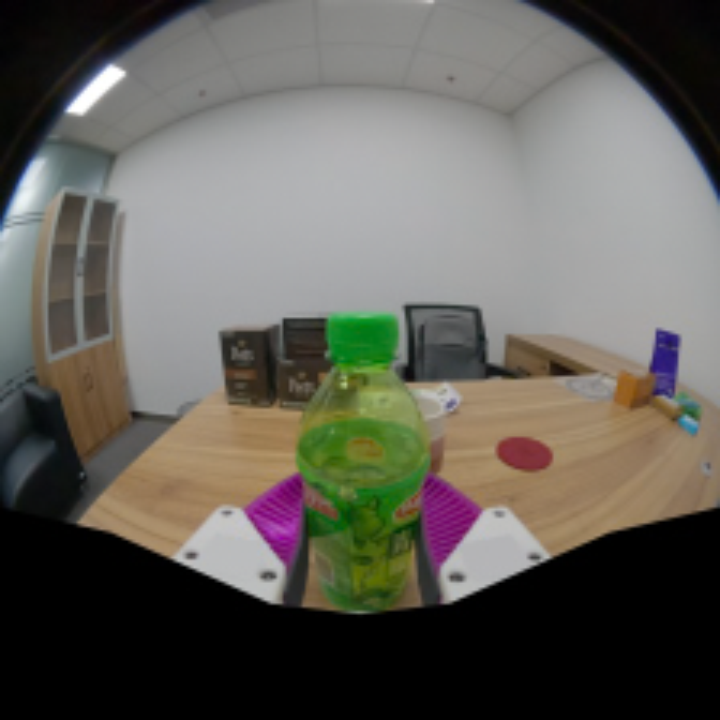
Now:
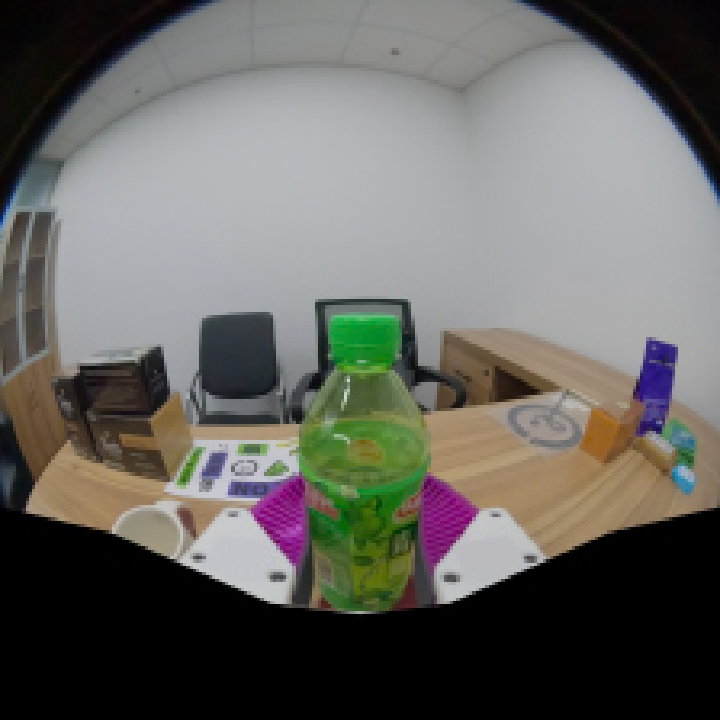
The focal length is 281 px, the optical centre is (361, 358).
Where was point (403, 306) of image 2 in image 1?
[474, 312]
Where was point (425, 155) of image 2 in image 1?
[485, 179]
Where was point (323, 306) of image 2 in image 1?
[409, 310]
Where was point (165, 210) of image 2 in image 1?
[252, 215]
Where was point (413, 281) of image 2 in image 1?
[478, 291]
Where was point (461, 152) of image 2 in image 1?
[514, 176]
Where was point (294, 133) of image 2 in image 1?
[371, 154]
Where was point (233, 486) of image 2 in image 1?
hidden
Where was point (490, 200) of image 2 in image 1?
[541, 221]
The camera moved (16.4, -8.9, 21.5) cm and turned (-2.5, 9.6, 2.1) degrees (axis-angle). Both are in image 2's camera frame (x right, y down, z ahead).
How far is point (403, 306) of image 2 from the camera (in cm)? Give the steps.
Match in image 1: (474, 312)
Lens distortion: too large to triangulate
Depth ≈ 124.0 cm
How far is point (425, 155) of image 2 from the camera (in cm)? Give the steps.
Match in image 1: (485, 179)
Lens distortion: too large to triangulate
Depth ≈ 137.2 cm
